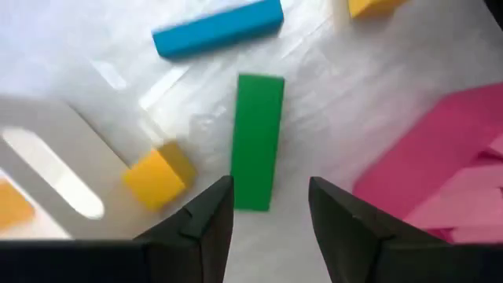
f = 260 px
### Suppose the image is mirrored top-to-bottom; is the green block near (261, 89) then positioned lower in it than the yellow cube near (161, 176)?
Yes.

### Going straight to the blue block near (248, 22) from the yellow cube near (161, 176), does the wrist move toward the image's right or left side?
Right.

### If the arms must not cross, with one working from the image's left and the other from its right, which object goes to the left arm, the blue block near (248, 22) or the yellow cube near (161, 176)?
The yellow cube.

